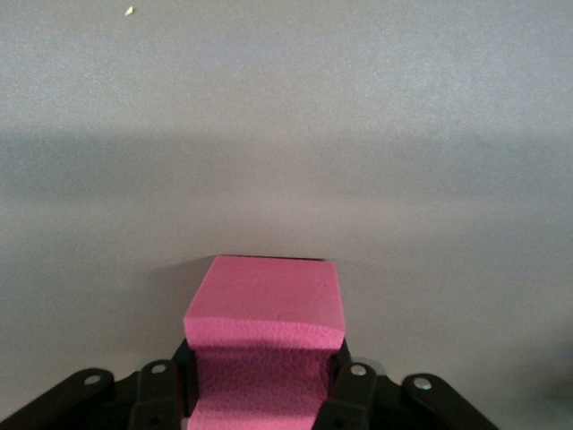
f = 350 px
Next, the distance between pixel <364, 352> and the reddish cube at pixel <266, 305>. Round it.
10 cm
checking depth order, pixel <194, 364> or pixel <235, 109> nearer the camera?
pixel <194, 364>
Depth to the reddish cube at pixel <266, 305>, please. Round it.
13 cm
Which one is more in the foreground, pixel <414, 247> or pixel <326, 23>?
pixel <326, 23>
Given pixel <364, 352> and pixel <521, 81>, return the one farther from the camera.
pixel <364, 352>
